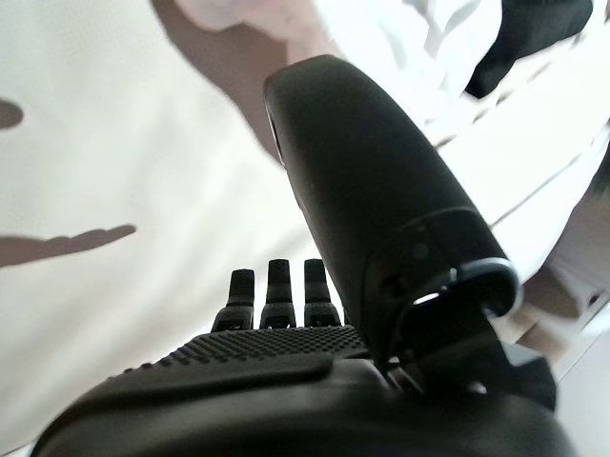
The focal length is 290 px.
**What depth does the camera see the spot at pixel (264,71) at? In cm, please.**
25.3

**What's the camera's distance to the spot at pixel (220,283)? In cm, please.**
38.0

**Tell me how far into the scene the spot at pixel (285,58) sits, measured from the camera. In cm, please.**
25.3

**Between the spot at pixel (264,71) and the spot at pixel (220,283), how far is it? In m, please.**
0.257

